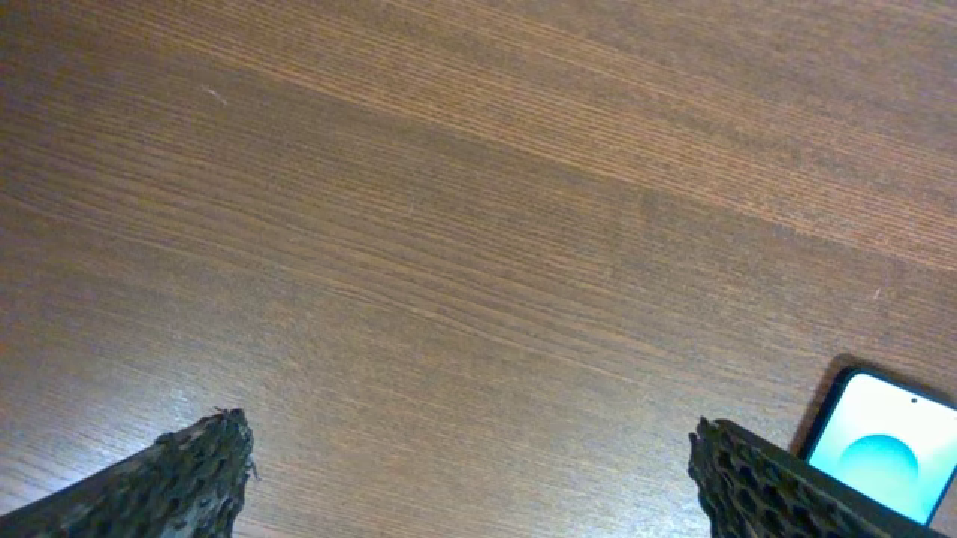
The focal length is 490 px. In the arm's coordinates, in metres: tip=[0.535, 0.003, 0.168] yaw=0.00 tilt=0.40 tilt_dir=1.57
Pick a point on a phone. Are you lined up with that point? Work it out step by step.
Phone: at (882, 440)
Spot straight below the gripper: (477, 313)
Gap right in the picture ≈ 0.223 m
Gap up in the picture ≈ -0.067 m
Picture right, in the arm's axes = (cos(yaw), sin(yaw)) = (cos(0.00), sin(0.00)) = (1.000, 0.000)
Picture up, in the arm's axes = (-sin(yaw), cos(yaw)) = (0.000, 1.000)
Move = gap right × picture right + gap up × picture up = 0.223 × (1.000, 0.000) + (-0.067) × (0.000, 1.000) = (0.223, -0.067) m
New position = tip + move = (0.535, 0.003) + (0.223, -0.067) = (0.758, -0.064) m
Length of the move = √(0.223² + (-0.067)²) = 0.233 m
Lined up (within 0.02 m)? 0.233 ≥ 0.02, so no
